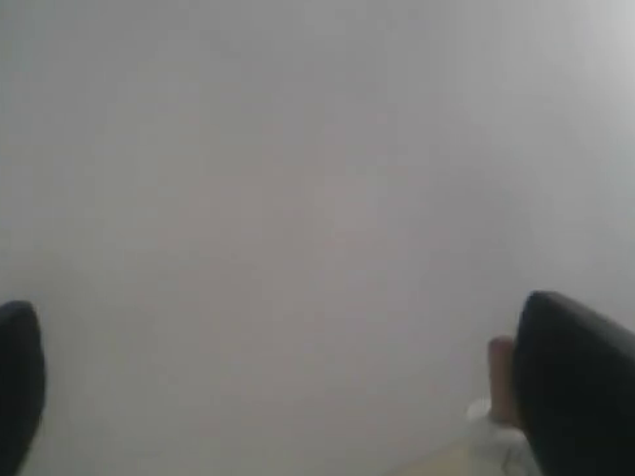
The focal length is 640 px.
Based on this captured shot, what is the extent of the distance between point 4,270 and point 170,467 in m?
0.278

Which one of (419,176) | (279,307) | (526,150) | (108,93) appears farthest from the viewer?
(526,150)

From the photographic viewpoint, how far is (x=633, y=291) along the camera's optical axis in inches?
52.90

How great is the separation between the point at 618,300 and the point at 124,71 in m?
1.065

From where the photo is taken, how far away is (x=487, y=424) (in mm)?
463

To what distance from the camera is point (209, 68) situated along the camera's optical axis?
0.714 m

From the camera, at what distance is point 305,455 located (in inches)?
32.17

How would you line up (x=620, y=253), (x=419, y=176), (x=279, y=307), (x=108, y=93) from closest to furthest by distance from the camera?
(x=108, y=93)
(x=279, y=307)
(x=419, y=176)
(x=620, y=253)

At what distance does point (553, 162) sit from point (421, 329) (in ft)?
1.390

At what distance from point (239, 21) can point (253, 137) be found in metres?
0.137

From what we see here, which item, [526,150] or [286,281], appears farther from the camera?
[526,150]

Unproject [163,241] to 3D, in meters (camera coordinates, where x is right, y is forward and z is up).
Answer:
(-0.166, 0.687, -0.004)

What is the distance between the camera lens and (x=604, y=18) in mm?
1221

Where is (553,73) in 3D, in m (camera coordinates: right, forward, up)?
(0.408, 1.130, 0.286)

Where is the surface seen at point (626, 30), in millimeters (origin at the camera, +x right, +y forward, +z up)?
(598, 1272, 404)

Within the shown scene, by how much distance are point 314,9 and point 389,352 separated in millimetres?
471

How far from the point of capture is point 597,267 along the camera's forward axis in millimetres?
1261

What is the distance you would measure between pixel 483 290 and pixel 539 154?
265 mm

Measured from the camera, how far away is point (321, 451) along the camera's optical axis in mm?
832

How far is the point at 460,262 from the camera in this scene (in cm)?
100.6

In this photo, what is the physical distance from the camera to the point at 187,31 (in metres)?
0.698

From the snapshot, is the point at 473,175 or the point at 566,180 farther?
the point at 566,180

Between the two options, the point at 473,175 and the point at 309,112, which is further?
the point at 473,175
